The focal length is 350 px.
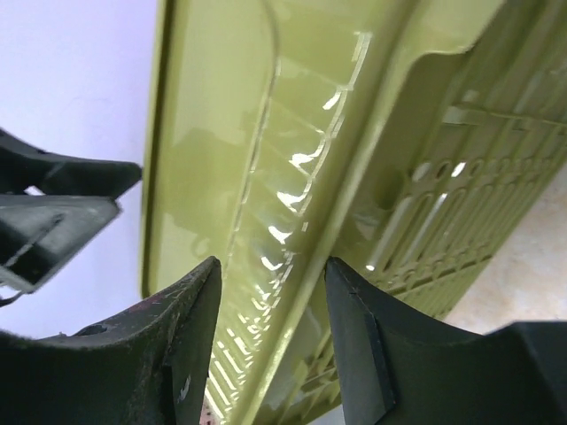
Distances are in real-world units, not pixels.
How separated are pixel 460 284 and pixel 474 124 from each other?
0.189 meters

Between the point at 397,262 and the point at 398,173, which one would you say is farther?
the point at 397,262

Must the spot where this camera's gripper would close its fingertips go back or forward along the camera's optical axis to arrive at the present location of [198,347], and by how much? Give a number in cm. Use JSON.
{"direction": "back", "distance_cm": 4.7}

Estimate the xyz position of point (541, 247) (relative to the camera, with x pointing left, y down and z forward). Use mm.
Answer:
(-206, 26, 273)

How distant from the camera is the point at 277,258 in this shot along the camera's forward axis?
0.484 feet

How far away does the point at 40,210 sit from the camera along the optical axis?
21.5 centimetres

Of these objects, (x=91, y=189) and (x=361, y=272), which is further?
(x=91, y=189)

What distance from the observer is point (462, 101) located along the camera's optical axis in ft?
0.440

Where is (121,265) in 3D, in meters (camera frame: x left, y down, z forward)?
(0.331, 0.102, 0.707)

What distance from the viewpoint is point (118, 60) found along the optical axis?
2.051 feet

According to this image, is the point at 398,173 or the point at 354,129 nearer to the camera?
the point at 354,129

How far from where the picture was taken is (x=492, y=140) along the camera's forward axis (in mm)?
167

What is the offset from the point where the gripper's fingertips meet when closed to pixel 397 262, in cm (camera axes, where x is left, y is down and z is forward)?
(-6.5, 0.5, 3.7)

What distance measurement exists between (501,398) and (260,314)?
5.29 inches

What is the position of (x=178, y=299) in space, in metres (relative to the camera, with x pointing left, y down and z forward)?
(0.028, 0.023, 0.094)

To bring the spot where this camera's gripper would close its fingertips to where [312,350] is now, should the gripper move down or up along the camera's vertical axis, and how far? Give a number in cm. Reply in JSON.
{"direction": "down", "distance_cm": 5.5}

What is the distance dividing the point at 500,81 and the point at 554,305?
21.4 centimetres

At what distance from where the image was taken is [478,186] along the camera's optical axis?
0.191m

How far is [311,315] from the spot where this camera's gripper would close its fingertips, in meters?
0.037

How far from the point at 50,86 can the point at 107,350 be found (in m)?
0.697

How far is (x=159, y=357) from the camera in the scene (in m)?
0.070

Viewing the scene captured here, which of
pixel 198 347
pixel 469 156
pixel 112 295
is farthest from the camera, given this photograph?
pixel 112 295

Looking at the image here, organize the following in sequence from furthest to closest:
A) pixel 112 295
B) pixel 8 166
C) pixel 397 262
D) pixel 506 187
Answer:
pixel 112 295, pixel 8 166, pixel 506 187, pixel 397 262

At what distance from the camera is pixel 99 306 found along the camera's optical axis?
70.7 centimetres

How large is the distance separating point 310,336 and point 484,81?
0.140m

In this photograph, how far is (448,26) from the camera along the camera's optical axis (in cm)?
9.6
